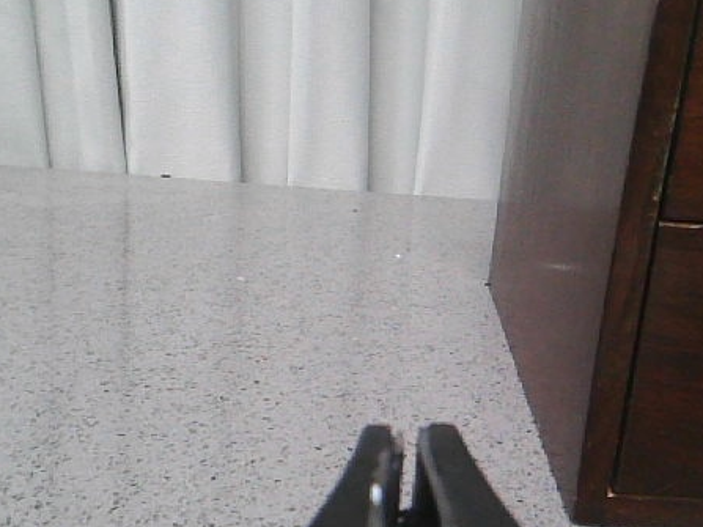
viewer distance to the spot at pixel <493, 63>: 69.5 cm
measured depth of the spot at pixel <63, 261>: 51.9 cm
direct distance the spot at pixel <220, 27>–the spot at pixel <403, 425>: 47.4 cm
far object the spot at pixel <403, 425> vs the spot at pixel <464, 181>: The spot at pixel <464, 181>
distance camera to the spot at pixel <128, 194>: 68.6 cm
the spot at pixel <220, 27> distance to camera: 69.8 cm
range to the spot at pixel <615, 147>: 25.1 cm
